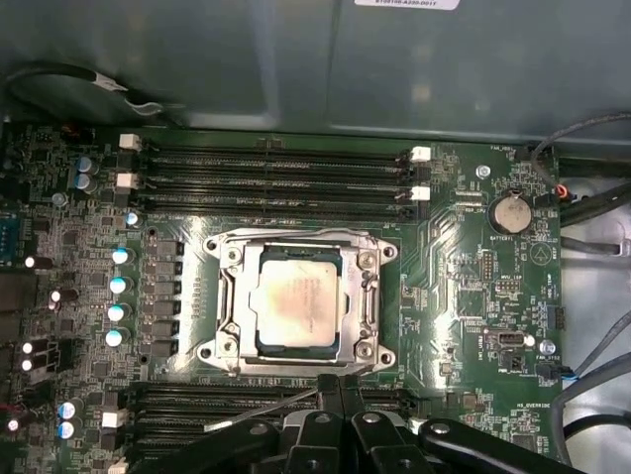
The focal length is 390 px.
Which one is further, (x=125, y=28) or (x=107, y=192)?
(x=107, y=192)

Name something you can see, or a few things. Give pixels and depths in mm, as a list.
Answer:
- cpu cover (370, 296): 202 mm
- green motherboard (474, 296): 211 mm
- thin grey locking lever (272, 409): 193 mm

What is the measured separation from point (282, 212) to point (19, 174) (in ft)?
0.46

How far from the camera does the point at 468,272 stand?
0.21m

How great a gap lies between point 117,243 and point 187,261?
0.126 feet

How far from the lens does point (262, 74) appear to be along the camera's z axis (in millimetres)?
161

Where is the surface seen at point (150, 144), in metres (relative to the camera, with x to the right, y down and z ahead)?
(-0.086, -0.048, 0.202)

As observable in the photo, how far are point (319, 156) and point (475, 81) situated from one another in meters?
0.08

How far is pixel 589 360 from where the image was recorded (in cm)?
17.5

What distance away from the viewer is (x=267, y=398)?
199 mm

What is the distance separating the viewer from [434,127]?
206 mm

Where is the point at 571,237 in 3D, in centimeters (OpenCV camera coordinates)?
(15.2, 0.0, 23.2)

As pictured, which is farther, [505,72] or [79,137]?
[79,137]

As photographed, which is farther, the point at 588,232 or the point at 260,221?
the point at 588,232

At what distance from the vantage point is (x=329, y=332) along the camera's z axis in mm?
198

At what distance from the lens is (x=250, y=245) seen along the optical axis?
202mm

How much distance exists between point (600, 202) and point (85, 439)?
30.9 cm

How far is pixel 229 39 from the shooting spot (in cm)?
13.8
